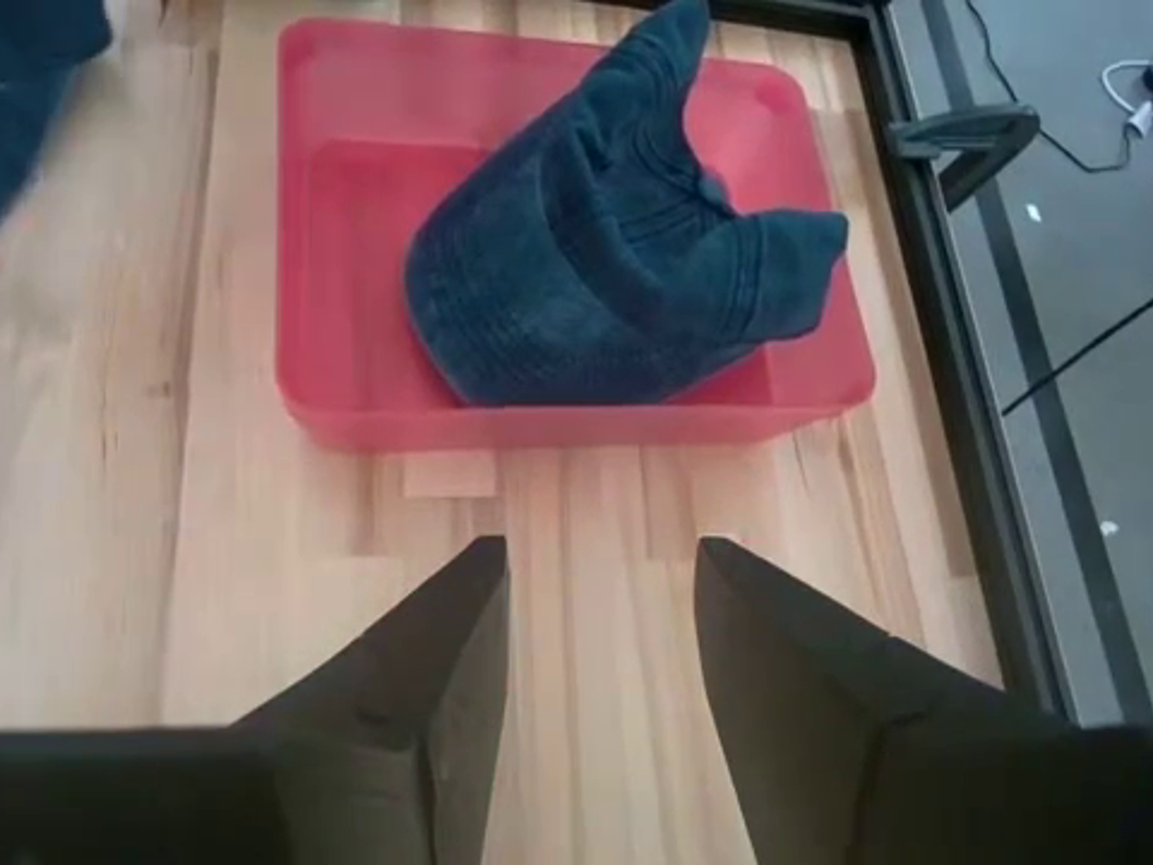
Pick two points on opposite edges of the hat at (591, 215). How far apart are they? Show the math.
True span ≈ 13.1 cm
Edges: (531, 122), (697, 381)
Span in the image = √((697 − 531)² + (381 − 122)²) = 308 px
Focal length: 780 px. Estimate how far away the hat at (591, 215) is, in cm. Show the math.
Distance from the camera = focal length × true span / span in the image = 780 × 13.1 / 308 = 33.2 cm
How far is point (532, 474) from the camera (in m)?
0.360
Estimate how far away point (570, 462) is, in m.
0.366
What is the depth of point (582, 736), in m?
0.327
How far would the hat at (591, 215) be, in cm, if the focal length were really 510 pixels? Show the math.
Distance from the camera = focal length × true span / span in the image = 510 × 13.1 / 308 = 21.7 cm
